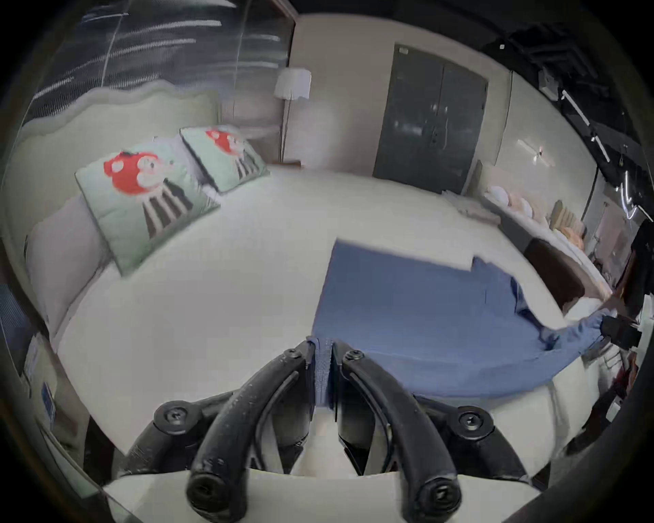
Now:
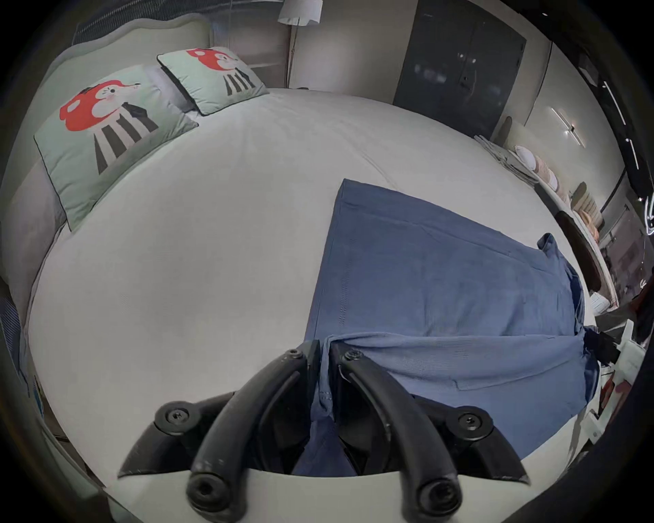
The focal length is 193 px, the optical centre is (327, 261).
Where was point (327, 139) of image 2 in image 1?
[318, 227]
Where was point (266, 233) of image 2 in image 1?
[289, 293]
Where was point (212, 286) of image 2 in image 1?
[264, 319]
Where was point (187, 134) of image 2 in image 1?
[213, 211]
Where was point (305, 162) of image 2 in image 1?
[305, 247]
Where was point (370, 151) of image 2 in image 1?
[346, 234]
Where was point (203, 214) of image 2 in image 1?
[249, 281]
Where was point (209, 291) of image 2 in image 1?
[262, 322]
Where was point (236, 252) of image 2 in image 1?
[274, 303]
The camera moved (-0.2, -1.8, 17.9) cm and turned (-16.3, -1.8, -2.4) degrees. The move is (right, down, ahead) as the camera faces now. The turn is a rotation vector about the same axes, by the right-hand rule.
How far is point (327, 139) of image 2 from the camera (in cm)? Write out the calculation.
Match in image 1: (318, 227)
Lens distortion: too large to triangulate
Depth by eye ≈ 32.4 cm
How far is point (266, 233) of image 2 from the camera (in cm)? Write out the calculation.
Match in image 1: (289, 293)
Lens distortion: small
Without the rotation = (289, 293) rotated by (16.3, 1.8, 2.4) degrees = (295, 236)
Parallax in x = 295 - 266 = 29 px
Pixels from centre = 295 - 327 = -32 px
Depth = (focal length × move right - pixels from centre × move ahead) / parallax = (193 × (-0.2) - (-32) × 17.9) / 29 = (-38.6 - (-572.8)) / 29 = 534.2 / 29 = 18.4 cm
